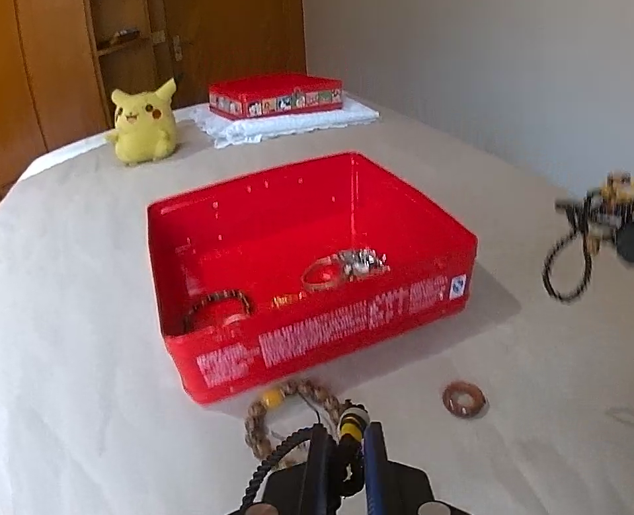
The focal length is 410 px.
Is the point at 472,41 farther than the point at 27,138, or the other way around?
the point at 27,138

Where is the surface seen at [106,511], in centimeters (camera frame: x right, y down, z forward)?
(-14.2, 15.5, 19.8)

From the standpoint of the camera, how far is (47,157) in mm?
985

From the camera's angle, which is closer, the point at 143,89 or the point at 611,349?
the point at 611,349

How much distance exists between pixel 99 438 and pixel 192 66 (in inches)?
105.85

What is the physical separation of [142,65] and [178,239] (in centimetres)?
213.6

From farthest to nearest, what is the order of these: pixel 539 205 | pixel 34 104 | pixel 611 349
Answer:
pixel 34 104
pixel 539 205
pixel 611 349

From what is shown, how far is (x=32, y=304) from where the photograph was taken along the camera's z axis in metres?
0.391

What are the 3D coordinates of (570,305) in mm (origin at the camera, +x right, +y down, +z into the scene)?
(240, 37, 330)

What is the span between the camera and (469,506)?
19.1 cm

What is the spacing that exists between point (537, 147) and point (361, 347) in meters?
1.159

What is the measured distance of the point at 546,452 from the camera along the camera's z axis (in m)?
0.212

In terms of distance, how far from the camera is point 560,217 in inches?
18.75

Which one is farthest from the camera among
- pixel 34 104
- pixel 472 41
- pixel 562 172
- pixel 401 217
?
pixel 34 104

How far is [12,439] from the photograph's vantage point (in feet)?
0.793

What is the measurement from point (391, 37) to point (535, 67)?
84.4 cm

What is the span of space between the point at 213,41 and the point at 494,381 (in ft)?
9.058

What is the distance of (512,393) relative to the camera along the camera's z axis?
255 mm

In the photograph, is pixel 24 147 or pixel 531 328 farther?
pixel 24 147

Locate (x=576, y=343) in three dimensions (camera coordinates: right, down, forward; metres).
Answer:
(0.222, 0.065, 0.290)

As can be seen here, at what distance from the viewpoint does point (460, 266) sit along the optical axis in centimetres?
30.5

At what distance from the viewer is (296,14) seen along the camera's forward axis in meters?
2.496

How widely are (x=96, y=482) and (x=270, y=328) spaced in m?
0.164
